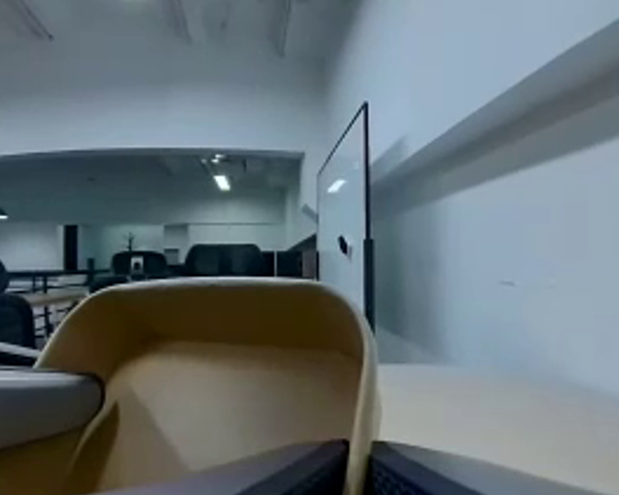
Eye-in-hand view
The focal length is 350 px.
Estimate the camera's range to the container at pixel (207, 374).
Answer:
Its depth is about 16.1 centimeters.
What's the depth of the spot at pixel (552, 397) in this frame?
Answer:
Looks like 61.8 centimeters.
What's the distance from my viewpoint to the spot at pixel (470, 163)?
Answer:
118.3 centimeters.
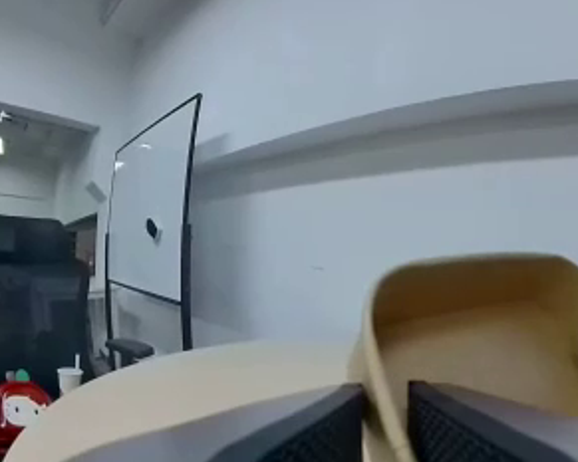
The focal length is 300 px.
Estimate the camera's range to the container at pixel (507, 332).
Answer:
Its depth is about 12.4 centimeters.
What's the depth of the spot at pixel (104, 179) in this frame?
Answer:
Looks like 264.5 centimeters.
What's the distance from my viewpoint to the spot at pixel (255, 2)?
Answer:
145.5 centimeters.
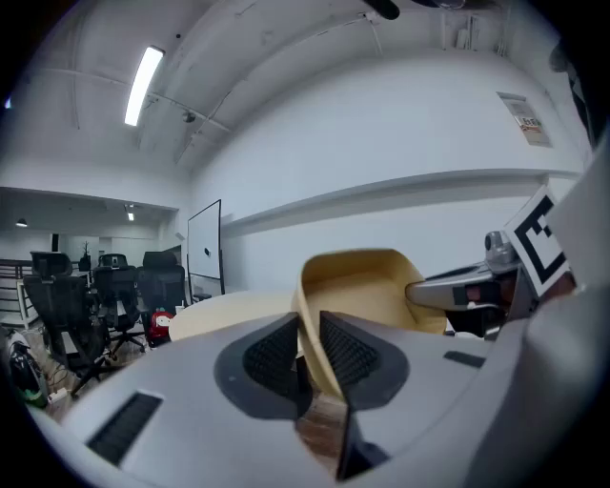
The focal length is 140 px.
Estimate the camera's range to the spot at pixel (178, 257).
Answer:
Its depth is about 299.8 centimeters.
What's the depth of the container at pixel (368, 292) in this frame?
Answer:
Looks like 14.9 centimeters.
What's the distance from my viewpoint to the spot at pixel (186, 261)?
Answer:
243.3 centimeters.
